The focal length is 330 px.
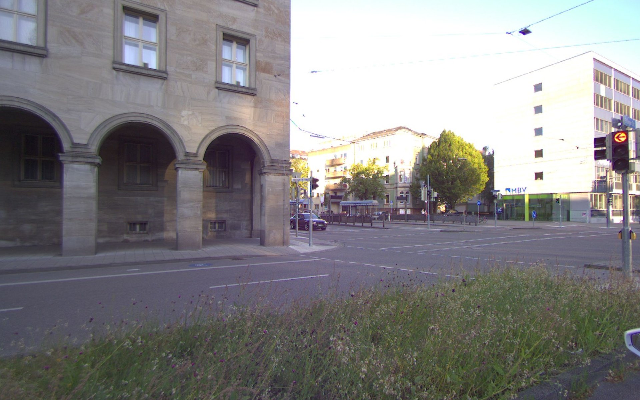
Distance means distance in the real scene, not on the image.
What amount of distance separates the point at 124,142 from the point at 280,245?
8700 millimetres

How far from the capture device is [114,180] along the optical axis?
14799 mm

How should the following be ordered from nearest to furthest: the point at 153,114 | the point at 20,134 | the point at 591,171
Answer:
the point at 153,114
the point at 20,134
the point at 591,171

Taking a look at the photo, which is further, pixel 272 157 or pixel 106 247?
pixel 272 157

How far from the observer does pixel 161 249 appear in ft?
40.6

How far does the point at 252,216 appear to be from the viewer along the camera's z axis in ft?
58.6

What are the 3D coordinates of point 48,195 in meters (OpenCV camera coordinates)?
(-11.37, -0.29, 13.62)

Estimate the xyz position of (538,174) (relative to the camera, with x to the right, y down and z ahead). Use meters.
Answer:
(36.12, -4.52, 54.88)

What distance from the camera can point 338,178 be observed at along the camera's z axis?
246 feet

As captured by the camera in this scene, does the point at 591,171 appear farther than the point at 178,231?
Yes

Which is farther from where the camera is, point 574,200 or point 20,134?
point 574,200

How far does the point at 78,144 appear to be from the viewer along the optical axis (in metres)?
11.3

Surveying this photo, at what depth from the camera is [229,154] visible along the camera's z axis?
17.4m

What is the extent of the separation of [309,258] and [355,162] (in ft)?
169

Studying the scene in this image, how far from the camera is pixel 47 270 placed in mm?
9149

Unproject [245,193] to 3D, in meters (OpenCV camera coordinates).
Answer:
(-4.20, -0.49, 17.84)

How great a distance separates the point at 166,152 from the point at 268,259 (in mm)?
8486

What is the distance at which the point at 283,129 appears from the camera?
602 inches

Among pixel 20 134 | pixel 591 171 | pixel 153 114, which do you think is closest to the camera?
pixel 153 114

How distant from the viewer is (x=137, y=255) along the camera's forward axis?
11000 millimetres

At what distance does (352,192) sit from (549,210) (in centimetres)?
3580

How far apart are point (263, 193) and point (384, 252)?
5.89 m

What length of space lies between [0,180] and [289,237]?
40.4 feet
